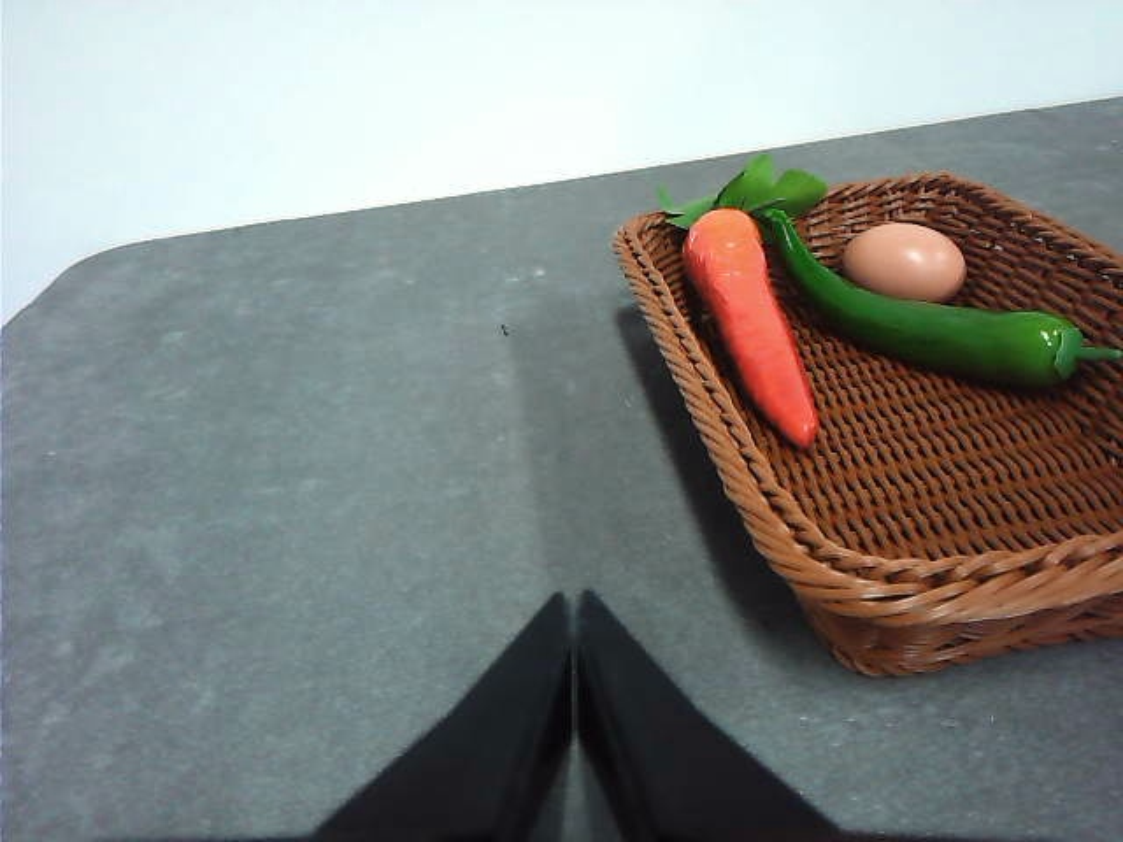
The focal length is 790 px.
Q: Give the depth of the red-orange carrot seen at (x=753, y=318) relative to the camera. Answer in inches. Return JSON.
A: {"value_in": 14.0}
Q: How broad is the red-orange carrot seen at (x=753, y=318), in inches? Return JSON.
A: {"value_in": 1.1}
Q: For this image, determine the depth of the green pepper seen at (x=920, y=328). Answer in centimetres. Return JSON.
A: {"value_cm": 35.9}
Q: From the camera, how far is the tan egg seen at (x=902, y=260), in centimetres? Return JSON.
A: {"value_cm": 39.4}
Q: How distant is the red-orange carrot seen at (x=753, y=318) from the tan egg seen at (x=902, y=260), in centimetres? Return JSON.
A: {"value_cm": 9.6}
